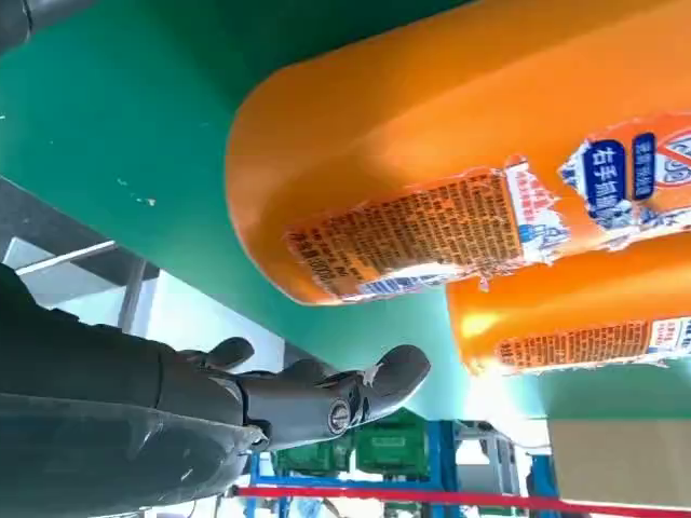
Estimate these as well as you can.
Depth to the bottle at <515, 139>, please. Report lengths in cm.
11.7
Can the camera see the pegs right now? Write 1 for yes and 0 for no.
0
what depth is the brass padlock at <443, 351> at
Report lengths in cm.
Brass padlock not found
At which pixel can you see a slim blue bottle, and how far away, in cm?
No slim blue bottle visible
